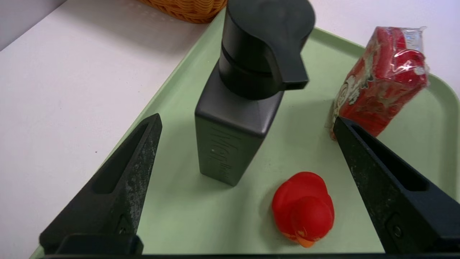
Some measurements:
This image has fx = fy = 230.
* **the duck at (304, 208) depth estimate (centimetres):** 15
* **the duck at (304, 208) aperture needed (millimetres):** 44
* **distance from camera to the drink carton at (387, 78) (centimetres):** 14
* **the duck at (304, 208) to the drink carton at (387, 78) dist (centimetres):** 9
